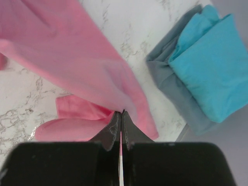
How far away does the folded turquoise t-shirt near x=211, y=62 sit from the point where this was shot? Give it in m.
I'd estimate 0.323 m.

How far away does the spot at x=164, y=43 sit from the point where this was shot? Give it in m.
I'd estimate 0.360 m.

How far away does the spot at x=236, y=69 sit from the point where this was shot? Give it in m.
I'd estimate 0.336 m.

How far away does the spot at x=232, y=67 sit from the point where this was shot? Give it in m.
I'd estimate 0.335 m.

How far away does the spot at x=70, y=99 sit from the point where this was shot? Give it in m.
I'd estimate 0.288 m.

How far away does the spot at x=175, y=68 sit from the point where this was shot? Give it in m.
I'd estimate 0.314 m.

